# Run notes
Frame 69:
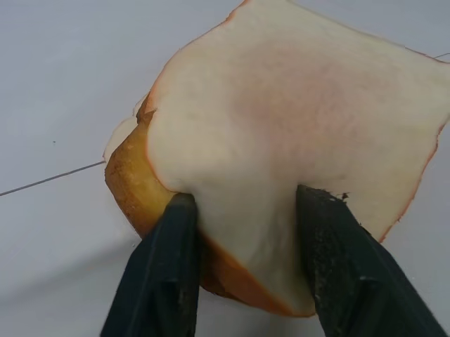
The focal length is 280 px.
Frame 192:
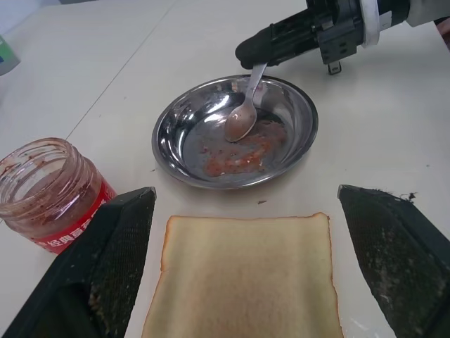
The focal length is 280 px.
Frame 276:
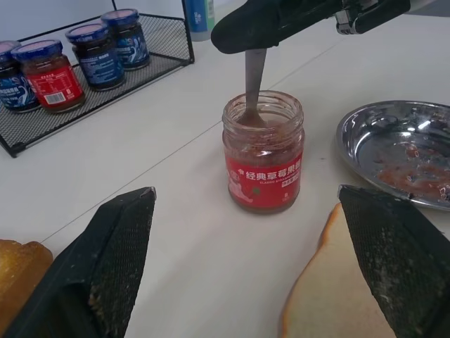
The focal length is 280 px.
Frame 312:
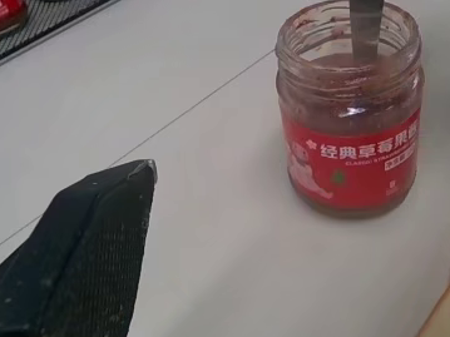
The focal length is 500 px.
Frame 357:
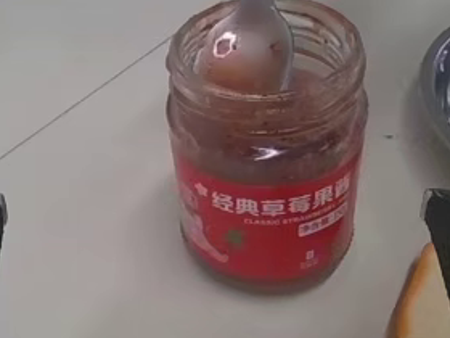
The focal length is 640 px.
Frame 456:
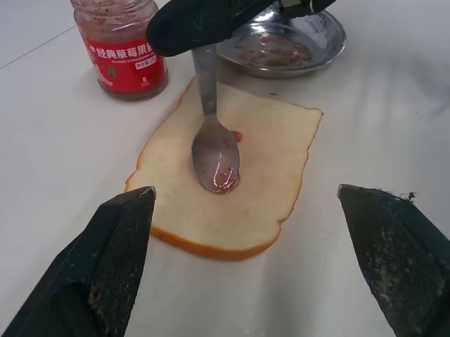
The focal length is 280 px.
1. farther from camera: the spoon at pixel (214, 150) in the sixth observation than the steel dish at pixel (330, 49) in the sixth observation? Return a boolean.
False
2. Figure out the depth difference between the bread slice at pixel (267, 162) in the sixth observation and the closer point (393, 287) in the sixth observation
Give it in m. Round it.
Close to 0.11 m.
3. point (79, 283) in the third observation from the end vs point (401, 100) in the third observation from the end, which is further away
Point (401, 100) in the third observation from the end is further.
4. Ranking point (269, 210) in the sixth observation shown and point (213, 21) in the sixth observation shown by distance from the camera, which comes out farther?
Point (269, 210) in the sixth observation shown is the farther one.
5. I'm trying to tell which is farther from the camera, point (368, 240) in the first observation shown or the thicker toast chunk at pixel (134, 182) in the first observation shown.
the thicker toast chunk at pixel (134, 182) in the first observation shown
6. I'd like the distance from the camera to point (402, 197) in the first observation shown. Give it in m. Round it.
I'd say 0.10 m.
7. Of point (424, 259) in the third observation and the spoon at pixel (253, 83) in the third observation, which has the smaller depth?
Going with point (424, 259) in the third observation.
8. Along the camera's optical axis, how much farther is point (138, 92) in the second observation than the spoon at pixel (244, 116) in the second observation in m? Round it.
Point (138, 92) in the second observation is farther by 0.08 m.
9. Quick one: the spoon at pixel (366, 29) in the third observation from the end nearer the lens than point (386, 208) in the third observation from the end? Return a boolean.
True
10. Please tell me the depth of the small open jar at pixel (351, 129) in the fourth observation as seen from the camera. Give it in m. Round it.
About 0.17 m from the camera.
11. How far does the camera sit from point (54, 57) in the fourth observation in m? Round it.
I'd estimate 0.36 m.
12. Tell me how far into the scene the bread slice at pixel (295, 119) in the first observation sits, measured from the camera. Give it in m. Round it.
The depth is 0.10 m.
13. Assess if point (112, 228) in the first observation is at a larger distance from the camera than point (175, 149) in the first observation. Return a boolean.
True
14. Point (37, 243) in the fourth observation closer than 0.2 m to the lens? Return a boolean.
True
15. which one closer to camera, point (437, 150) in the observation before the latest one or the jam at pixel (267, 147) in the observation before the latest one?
The jam at pixel (267, 147) in the observation before the latest one.
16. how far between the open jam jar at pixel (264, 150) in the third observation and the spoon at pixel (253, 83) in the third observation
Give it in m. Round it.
Around 0.05 m, point to point.
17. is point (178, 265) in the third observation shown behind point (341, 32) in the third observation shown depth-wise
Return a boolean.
True
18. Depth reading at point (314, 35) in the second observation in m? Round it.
0.23 m, roughly.
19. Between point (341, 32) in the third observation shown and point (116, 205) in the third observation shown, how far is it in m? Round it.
They're about 0.17 m apart.
